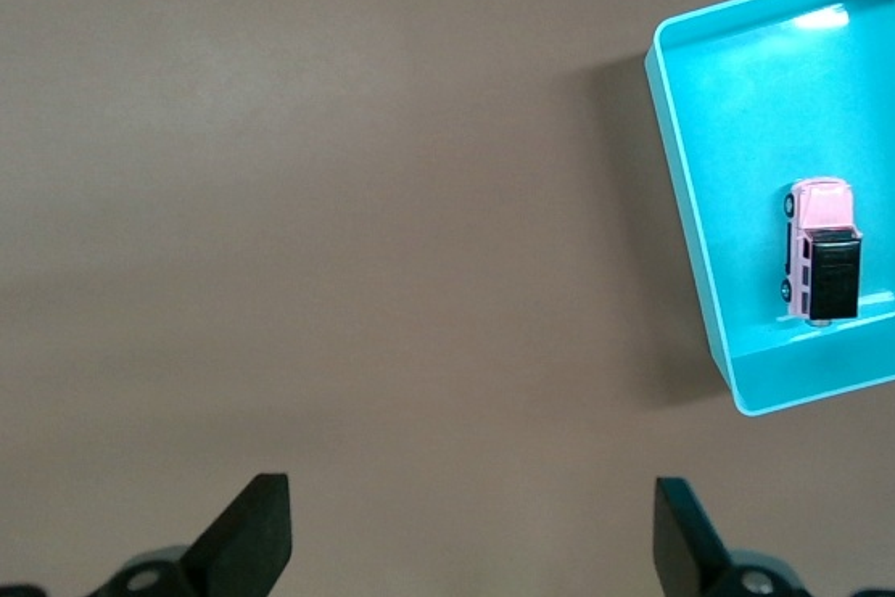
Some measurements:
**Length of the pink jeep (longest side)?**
132 millimeters

